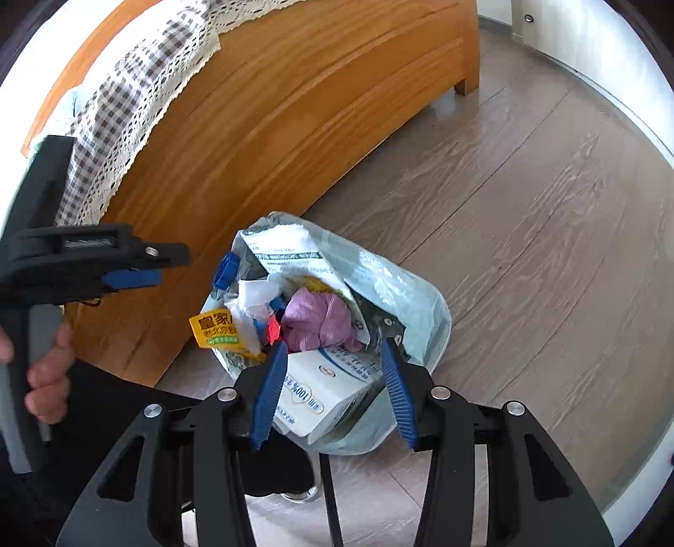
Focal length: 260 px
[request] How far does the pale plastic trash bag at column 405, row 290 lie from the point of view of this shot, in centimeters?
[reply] 23.2 cm.
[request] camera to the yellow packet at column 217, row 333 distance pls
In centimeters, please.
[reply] Maybe 28.8 cm.
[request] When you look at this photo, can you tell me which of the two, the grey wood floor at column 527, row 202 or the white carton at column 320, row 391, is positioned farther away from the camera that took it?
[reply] The more distant is the grey wood floor.
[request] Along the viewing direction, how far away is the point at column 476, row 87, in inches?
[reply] The point at column 476, row 87 sits about 18.1 in away.
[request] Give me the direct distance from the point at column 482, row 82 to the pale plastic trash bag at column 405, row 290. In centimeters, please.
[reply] Close to 66.9 cm.
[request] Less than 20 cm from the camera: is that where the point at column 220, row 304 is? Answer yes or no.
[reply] No.
